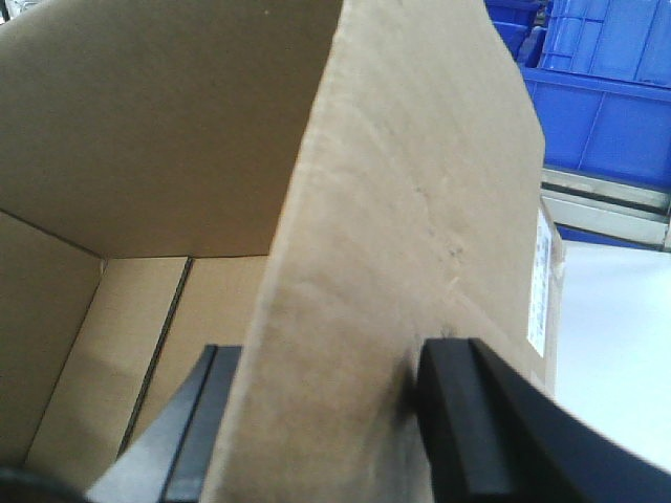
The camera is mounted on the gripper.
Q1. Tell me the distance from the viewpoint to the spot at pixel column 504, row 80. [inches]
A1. 6.9 in.

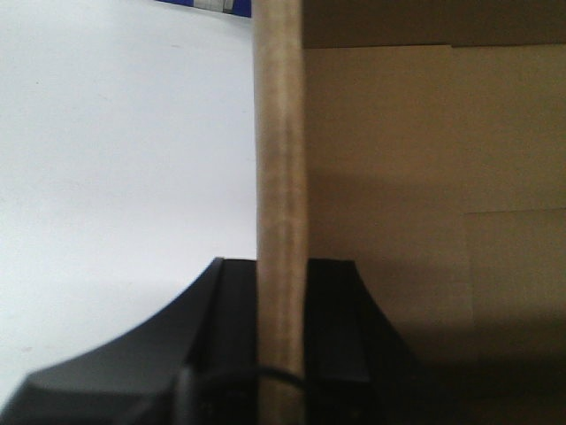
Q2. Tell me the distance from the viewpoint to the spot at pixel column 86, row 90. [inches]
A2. 18.2 in.

